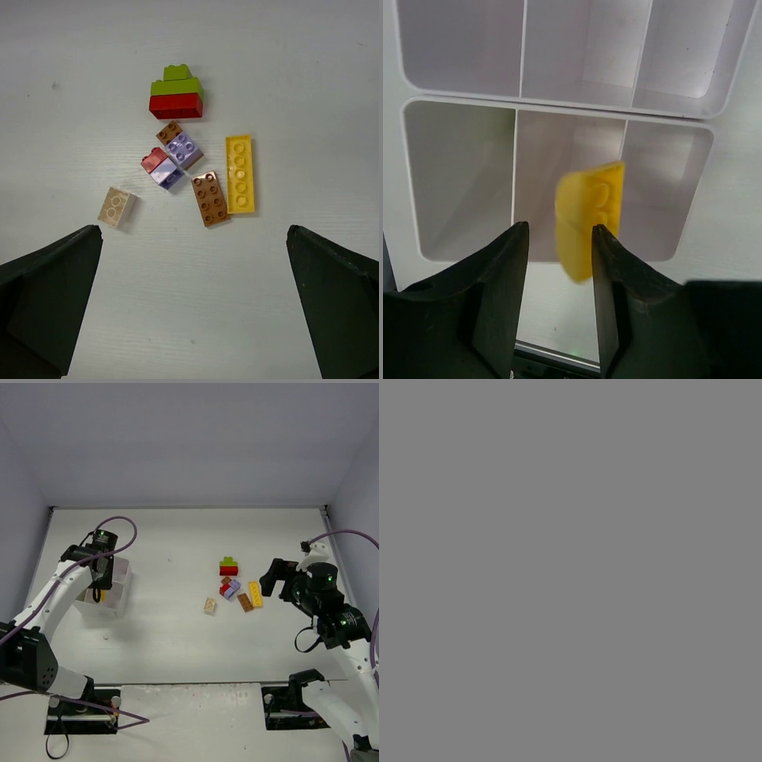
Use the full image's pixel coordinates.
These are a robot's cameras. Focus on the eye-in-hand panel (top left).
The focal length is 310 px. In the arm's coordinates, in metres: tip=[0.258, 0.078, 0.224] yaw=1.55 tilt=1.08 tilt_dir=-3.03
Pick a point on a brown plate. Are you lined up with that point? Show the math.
Brown plate: pixel (210, 199)
Spot straight below the gripper: (244, 245)
Offset right in the image ≈ -0.037 m
Offset up in the image ≈ 0.055 m
Image right, in the arm's axes = (cos(yaw), sin(yaw)) = (cos(1.55), sin(1.55)) = (0.021, 1.000)
Image up, in the arm's axes = (-sin(yaw), cos(yaw)) = (-1.000, 0.021)
Move = offset right × image right + offset up × image up = -0.037 × (0.021, 1.000) + 0.055 × (-1.000, 0.021) = (-0.056, -0.036) m
Target = tip + move = (0.258, 0.078) + (-0.056, -0.036) = (0.202, 0.042) m
Distance to move = √((-0.056)² + (-0.036)²) = 0.067 m
Lined up (within 0.02 m)? 0.067 ≥ 0.02, so no
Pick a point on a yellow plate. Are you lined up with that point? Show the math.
Yellow plate: pixel (240, 174)
Spot straight below the gripper: (244, 245)
Offset right in the image ≈ -0.001 m
Offset up in the image ≈ 0.084 m
Image right, in the arm's axes = (cos(yaw), sin(yaw)) = (cos(1.55), sin(1.55)) = (0.021, 1.000)
Image up, in the arm's axes = (-sin(yaw), cos(yaw)) = (-1.000, 0.021)
Move = offset right × image right + offset up × image up = -0.001 × (0.021, 1.000) + 0.084 × (-1.000, 0.021) = (-0.084, 0.001) m
Target = tip + move = (0.258, 0.078) + (-0.084, 0.001) = (0.174, 0.079) m
Distance to move = √((-0.084)² + 0.001²) = 0.084 m
Lined up (within 0.02 m)? 0.084 ≥ 0.02, so no
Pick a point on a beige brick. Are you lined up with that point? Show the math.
Beige brick: pixel (117, 207)
Spot straight below the gripper: (244, 245)
Offset right in the image ≈ -0.155 m
Offset up in the image ≈ 0.049 m
Image right, in the arm's axes = (cos(yaw), sin(yaw)) = (cos(1.55), sin(1.55)) = (0.021, 1.000)
Image up, in the arm's axes = (-sin(yaw), cos(yaw)) = (-1.000, 0.021)
Move = offset right × image right + offset up × image up = -0.155 × (0.021, 1.000) + 0.049 × (-1.000, 0.021) = (-0.052, -0.154) m
Target = tip + move = (0.258, 0.078) + (-0.052, -0.154) = (0.206, -0.076) m
Distance to move = √((-0.052)² + (-0.154)²) = 0.163 m
Lined up (within 0.02 m)? 0.163 ≥ 0.02, so no
